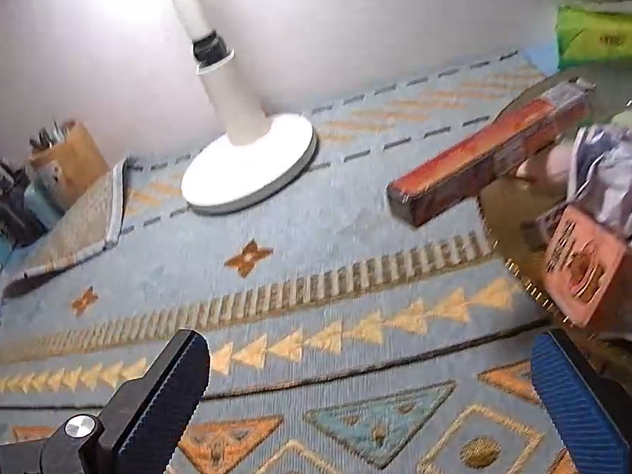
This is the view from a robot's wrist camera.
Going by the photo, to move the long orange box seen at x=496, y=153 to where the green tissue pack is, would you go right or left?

Right.

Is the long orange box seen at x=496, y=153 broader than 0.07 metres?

No.

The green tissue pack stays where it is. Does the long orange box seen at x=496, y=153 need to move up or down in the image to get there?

Up.

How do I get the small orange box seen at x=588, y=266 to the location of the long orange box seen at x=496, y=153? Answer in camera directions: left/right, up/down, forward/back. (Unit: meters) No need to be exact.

0.04 metres to the left / 0.06 metres up / 0.03 metres forward.

